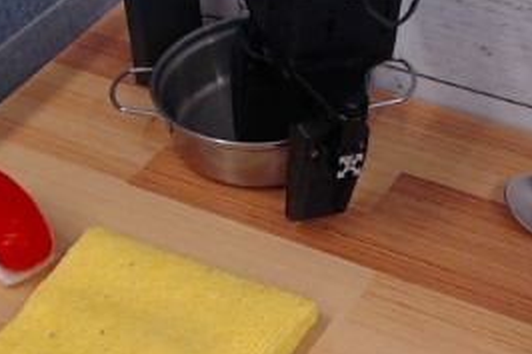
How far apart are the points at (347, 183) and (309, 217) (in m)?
0.022
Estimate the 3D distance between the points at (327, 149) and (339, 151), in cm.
0.7
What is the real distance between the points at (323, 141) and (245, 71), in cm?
7.0
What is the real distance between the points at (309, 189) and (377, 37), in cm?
6.6
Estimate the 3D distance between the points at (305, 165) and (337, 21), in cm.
5.6
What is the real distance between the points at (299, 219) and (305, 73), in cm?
6.1
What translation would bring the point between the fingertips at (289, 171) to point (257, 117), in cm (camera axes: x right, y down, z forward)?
-1.5, -2.5, 0.8
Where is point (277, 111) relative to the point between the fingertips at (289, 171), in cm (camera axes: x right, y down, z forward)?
-0.6, -2.8, 1.1
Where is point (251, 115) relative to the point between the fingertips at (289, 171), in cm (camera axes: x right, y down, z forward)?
-1.7, -2.5, 0.5
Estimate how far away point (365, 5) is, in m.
0.468
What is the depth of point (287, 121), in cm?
54.4
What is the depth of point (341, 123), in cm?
46.0
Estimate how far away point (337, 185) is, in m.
0.499
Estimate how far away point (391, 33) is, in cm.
48.3
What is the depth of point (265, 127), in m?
0.541
